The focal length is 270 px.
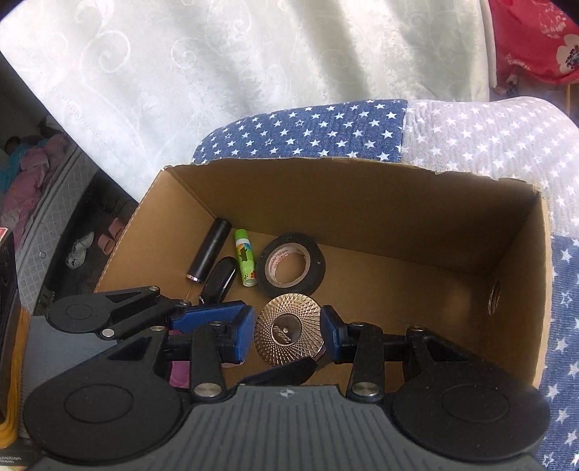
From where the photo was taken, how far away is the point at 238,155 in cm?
38.8

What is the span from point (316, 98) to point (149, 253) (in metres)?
0.70

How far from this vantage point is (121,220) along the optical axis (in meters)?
1.41

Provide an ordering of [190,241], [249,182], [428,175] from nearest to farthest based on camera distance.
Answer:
[428,175] < [249,182] < [190,241]

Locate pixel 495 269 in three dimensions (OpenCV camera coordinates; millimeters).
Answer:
(152, 17, 153)

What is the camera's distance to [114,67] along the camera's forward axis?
0.27 metres

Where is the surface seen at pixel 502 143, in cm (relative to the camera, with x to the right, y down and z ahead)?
(24.6, -11.8, 21.9)

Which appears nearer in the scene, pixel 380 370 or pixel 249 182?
pixel 380 370

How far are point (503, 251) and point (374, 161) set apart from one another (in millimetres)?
110

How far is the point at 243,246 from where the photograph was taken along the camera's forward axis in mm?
275

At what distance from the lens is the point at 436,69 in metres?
0.66

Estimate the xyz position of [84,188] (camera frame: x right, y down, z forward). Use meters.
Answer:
(-1.344, -0.385, 1.391)

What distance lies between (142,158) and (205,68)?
0.666ft

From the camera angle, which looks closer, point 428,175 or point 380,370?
point 380,370

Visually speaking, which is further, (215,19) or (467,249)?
(215,19)

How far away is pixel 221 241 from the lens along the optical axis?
0.982 feet

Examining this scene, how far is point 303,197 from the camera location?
0.650 feet

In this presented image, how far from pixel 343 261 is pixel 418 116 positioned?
0.22 m

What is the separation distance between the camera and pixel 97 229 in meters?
1.53

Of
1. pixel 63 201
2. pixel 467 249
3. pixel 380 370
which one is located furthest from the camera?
pixel 63 201

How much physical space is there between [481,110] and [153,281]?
446mm

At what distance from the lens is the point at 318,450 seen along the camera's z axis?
0.04 metres

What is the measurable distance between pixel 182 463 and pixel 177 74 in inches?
19.48
